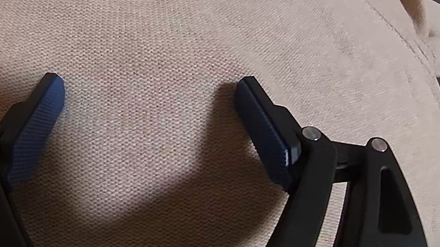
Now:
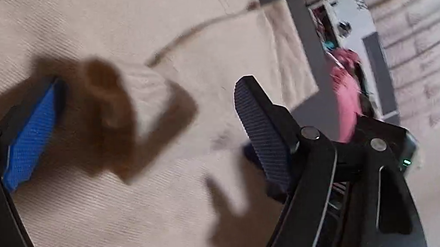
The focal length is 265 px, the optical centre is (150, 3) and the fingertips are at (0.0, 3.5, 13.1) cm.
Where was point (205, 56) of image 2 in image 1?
[341, 29]
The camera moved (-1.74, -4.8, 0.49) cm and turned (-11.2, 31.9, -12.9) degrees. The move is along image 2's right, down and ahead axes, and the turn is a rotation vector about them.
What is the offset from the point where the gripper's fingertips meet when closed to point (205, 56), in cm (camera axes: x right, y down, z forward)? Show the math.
In image 1: (341, 29)
Lens distortion: too large to triangulate
Depth ≈ 20.6 cm
Right of the camera ≈ 4.4 cm
Down from the camera ≈ 4.3 cm
From the fingertips = (right, down, depth) − fingertips = (4.4, 4.3, 20.6) − (0.0, 3.5, 13.1) = (4.4, 0.8, 7.5) cm
Between the fingers? no
